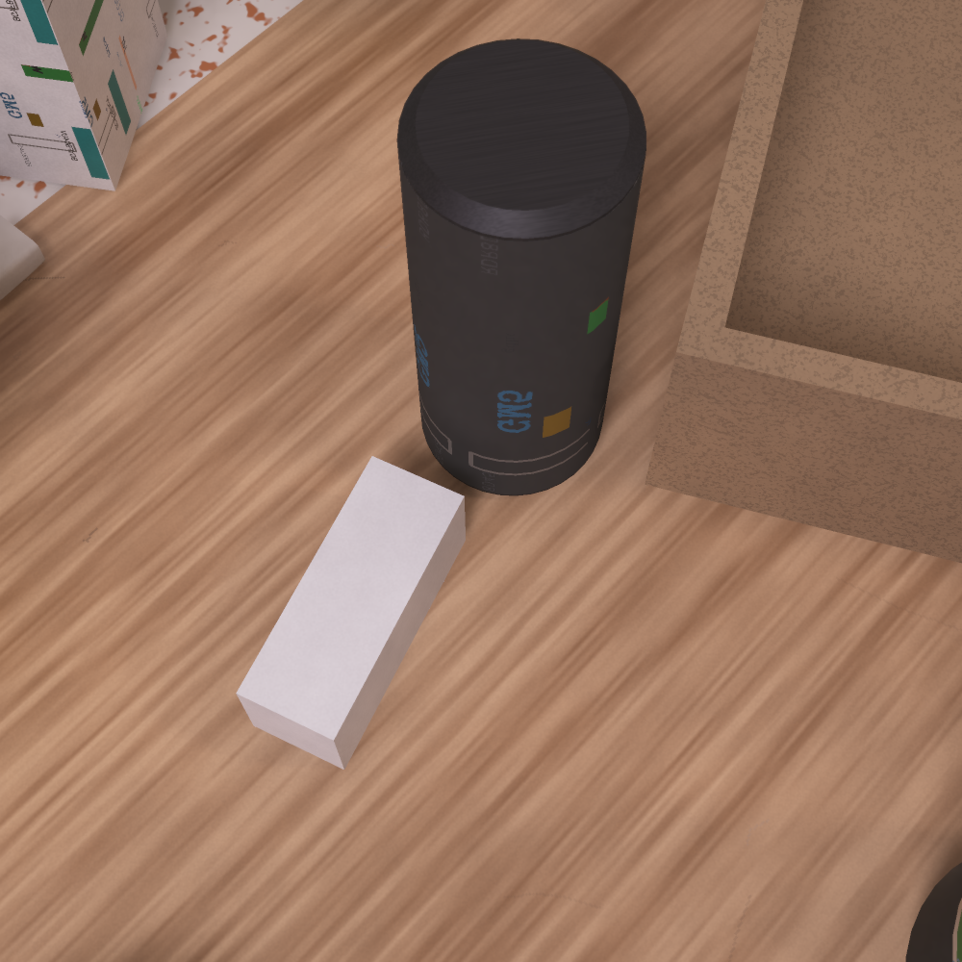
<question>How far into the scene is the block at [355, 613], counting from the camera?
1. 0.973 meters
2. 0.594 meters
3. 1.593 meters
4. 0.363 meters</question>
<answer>4. 0.363 meters</answer>
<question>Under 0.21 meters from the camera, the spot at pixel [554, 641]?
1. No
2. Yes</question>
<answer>1. No</answer>
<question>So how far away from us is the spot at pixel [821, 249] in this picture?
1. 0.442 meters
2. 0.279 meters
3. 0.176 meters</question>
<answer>1. 0.442 meters</answer>
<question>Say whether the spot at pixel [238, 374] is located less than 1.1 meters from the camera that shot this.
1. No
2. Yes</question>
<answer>2. Yes</answer>
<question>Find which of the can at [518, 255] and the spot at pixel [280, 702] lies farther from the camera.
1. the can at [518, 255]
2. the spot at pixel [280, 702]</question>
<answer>2. the spot at pixel [280, 702]</answer>
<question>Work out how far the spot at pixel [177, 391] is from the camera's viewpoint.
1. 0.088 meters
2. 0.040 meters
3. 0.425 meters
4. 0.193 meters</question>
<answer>3. 0.425 meters</answer>
